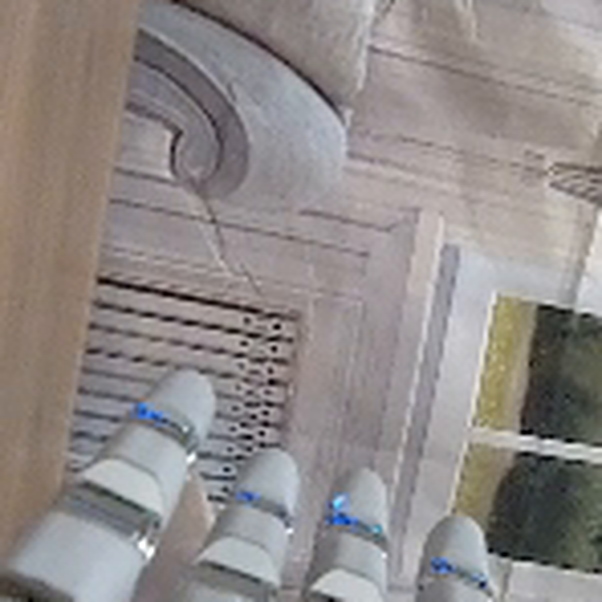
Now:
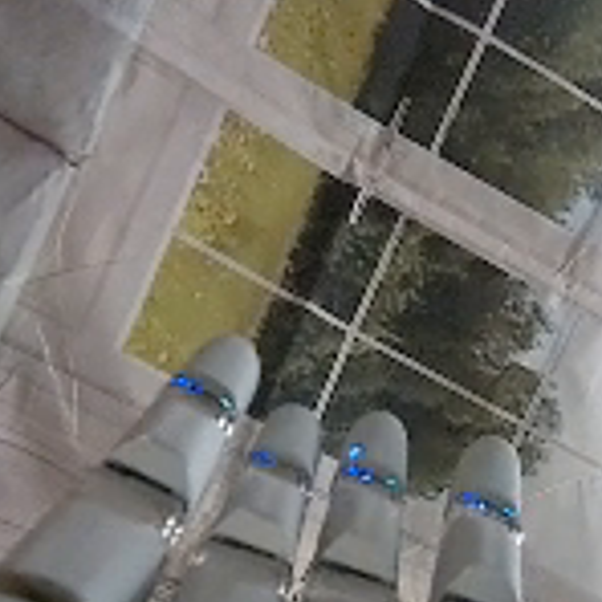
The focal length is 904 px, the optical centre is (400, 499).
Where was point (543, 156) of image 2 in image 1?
out of view
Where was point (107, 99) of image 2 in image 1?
out of view
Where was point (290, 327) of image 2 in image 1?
out of view
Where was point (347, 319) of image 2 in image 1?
out of view
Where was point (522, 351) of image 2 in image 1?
out of view
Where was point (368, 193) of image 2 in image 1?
out of view
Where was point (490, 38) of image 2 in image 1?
out of view
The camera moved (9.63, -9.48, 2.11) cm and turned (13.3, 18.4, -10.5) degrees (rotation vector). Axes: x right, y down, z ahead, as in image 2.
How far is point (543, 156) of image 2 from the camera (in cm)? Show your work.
In image 1: out of view, so can't triangulate
Estimated depth ≈ 58.5 cm
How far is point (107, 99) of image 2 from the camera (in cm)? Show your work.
In image 1: out of view, so can't triangulate
Estimated depth ≈ 52.8 cm
